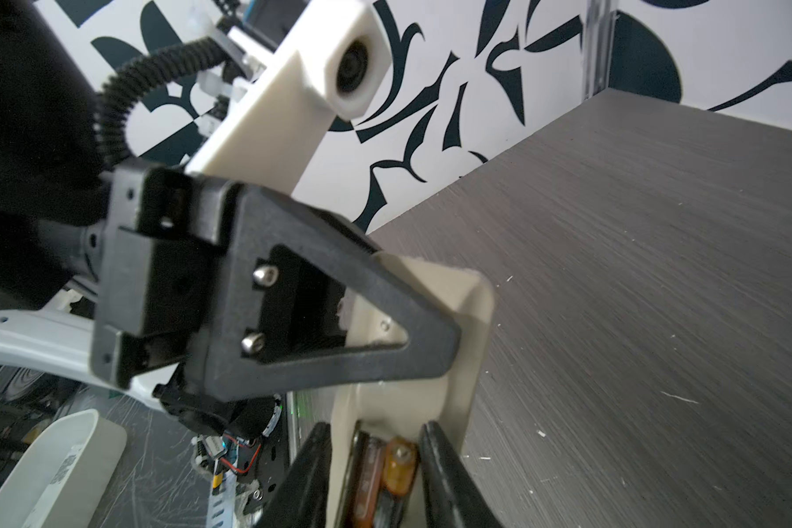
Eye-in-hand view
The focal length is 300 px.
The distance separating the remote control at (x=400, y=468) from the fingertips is 12 mm.
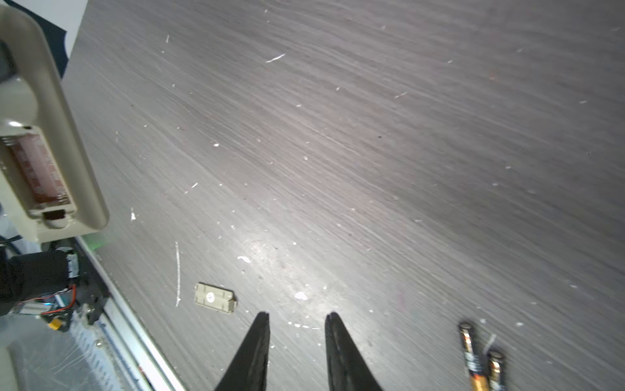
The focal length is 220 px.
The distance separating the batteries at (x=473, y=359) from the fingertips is 160 mm.
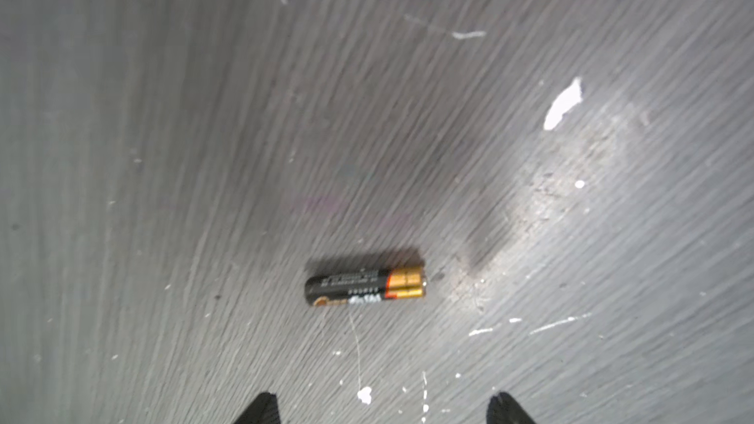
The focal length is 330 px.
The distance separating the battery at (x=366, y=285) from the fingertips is 36 mm.
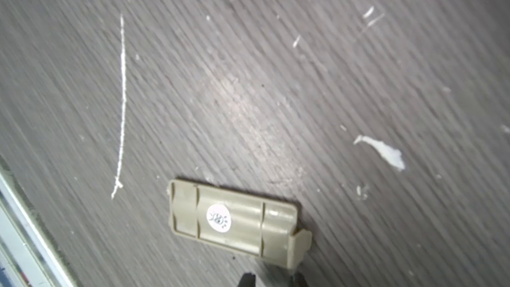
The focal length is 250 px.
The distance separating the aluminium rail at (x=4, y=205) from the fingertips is 185 mm.
